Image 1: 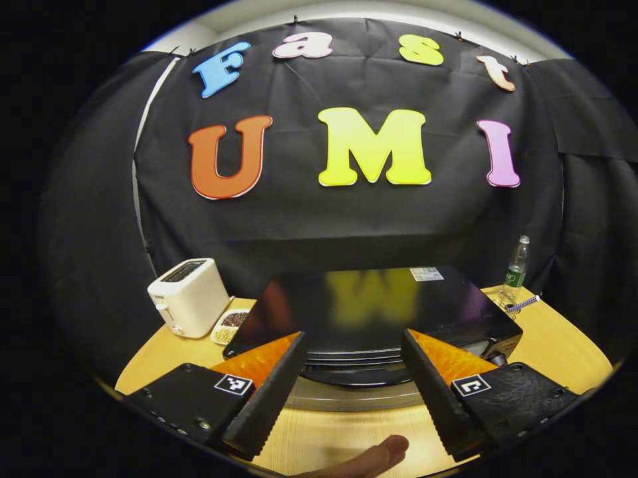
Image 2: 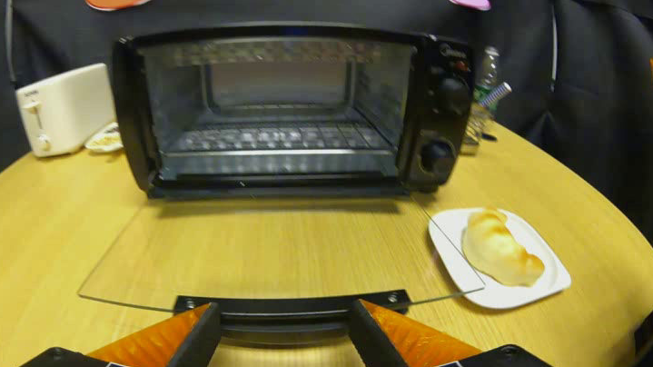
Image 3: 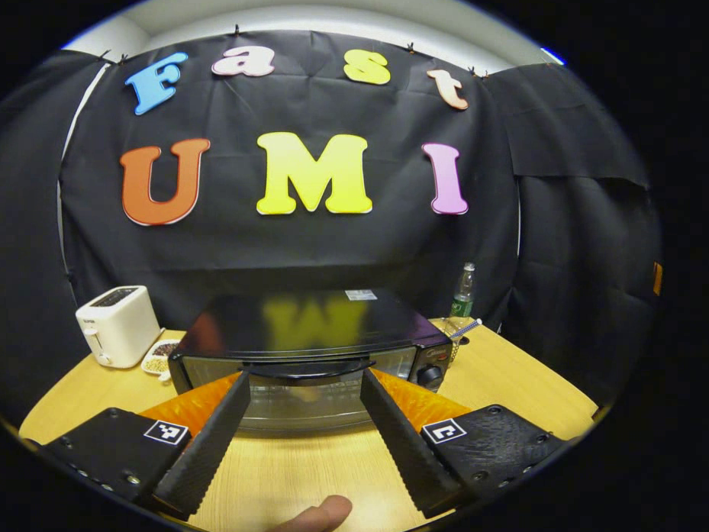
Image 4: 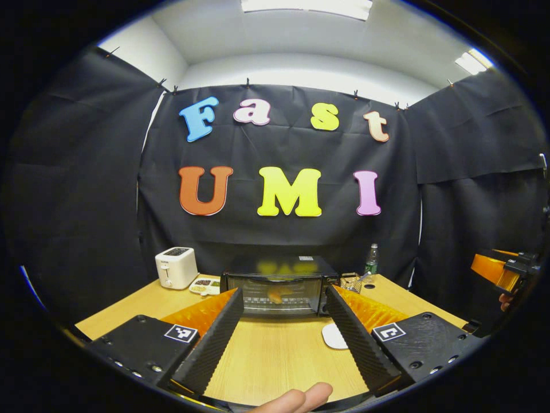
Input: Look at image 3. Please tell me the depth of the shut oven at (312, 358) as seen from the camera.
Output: approx. 0.213 meters
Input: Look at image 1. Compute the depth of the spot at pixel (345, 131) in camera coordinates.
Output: approx. 0.519 meters
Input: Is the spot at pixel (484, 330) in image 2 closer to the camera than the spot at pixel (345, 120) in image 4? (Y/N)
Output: Y
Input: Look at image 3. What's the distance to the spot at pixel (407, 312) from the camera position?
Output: approx. 0.337 meters
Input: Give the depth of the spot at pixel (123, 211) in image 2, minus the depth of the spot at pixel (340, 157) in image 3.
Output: -0.374 meters
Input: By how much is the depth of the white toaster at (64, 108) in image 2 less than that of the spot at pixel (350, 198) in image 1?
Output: 0.243 meters
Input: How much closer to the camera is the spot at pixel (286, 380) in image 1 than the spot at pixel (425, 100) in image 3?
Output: 0.600 meters
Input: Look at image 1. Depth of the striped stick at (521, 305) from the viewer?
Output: approx. 0.239 meters
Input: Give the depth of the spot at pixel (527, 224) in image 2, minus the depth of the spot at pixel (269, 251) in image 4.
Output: -0.613 meters
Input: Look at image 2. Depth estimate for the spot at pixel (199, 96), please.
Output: approx. 0.369 meters
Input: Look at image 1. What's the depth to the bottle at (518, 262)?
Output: approx. 0.346 meters
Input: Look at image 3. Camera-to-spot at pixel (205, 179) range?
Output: approx. 0.520 meters
